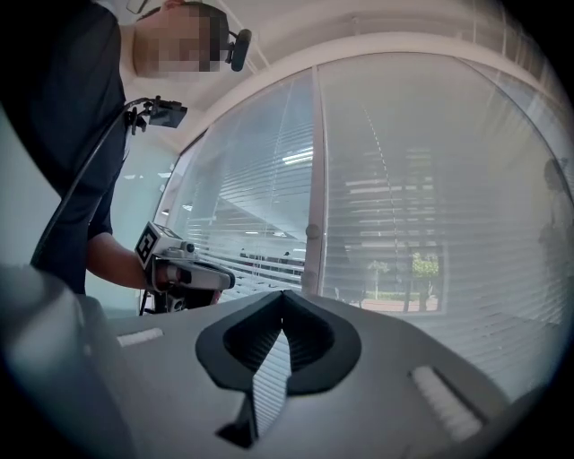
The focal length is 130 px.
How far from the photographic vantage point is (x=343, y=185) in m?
0.301

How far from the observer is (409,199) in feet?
0.709

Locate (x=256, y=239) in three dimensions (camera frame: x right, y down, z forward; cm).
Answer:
(-8.5, 5.0, 40.5)

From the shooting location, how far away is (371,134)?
302 millimetres

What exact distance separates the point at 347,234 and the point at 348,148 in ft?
0.794

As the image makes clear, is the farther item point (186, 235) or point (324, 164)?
point (186, 235)

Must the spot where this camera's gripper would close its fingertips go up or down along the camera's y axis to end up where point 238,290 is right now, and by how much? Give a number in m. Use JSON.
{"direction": "down", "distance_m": 0.157}

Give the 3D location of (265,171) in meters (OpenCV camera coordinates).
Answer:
(-0.071, -0.192, 0.486)

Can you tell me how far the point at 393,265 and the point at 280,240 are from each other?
260 mm

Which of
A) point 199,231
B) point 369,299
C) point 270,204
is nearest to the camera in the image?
point 369,299

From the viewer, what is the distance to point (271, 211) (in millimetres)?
407

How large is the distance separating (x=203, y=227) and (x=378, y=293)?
693 millimetres

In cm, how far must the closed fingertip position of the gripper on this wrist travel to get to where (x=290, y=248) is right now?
22.4

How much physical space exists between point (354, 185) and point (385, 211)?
0.091m

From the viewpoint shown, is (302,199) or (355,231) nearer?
(355,231)

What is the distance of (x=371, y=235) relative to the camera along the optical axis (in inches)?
9.40

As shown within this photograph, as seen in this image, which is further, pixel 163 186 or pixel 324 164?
pixel 163 186

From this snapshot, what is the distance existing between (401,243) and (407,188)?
11.9cm

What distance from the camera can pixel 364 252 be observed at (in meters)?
0.236

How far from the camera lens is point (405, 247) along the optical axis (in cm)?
19.8

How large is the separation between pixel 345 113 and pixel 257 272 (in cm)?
59.3

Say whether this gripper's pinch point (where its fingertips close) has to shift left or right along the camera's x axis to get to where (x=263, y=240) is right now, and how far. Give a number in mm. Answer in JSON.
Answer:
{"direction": "left", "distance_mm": 54}

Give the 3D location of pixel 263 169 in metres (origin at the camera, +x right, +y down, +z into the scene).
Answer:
(-0.079, -0.203, 0.495)

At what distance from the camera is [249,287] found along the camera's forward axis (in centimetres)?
36.3

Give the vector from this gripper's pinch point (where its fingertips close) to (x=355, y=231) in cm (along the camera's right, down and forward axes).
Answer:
(15.2, -3.6, 15.1)

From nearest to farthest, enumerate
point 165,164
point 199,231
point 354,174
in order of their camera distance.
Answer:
point 354,174, point 199,231, point 165,164

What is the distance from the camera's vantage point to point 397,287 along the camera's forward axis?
0.607 feet
